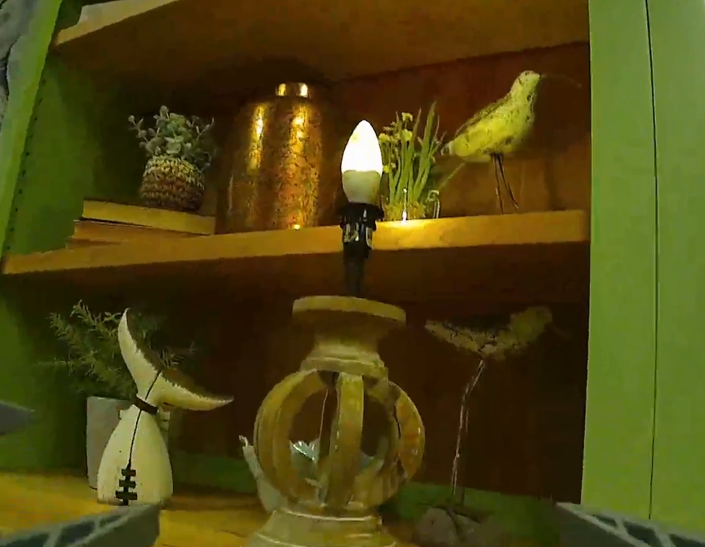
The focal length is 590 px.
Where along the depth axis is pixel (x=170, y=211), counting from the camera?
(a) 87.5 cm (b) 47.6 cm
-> a
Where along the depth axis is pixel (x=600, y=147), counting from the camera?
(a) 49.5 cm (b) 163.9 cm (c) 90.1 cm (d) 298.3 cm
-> a
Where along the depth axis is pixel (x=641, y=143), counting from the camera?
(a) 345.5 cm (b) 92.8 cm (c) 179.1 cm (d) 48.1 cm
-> d
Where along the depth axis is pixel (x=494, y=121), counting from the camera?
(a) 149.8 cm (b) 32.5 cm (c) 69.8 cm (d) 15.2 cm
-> c
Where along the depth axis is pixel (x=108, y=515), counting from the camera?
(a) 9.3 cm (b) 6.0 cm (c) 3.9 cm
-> a
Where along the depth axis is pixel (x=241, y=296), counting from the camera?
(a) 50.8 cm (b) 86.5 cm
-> b
